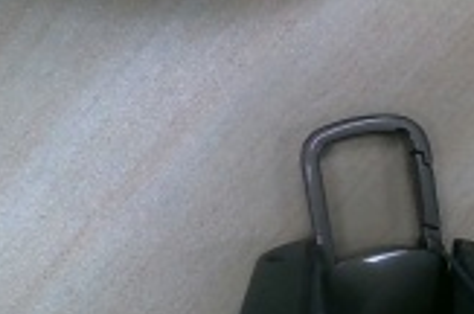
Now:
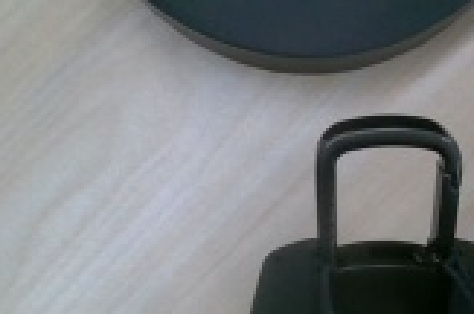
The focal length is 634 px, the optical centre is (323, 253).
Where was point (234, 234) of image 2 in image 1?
out of view
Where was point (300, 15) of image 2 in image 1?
out of view
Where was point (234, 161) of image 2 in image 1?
out of view
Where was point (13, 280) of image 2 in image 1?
out of view
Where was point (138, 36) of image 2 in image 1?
out of view
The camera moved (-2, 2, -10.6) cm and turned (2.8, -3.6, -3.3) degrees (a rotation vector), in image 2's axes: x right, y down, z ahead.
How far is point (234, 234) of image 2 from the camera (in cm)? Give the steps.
In image 1: out of view, so can't triangulate
Estimated depth ≈ 21.5 cm
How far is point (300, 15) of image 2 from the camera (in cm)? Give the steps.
In image 1: out of view, so can't triangulate
Estimated depth ≈ 20.7 cm
